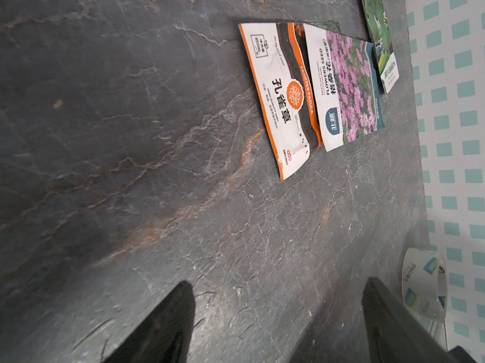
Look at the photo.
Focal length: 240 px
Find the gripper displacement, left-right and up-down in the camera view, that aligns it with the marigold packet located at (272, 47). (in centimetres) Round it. 0 left / 8 up
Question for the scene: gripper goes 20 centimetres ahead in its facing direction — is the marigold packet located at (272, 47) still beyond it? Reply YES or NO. NO
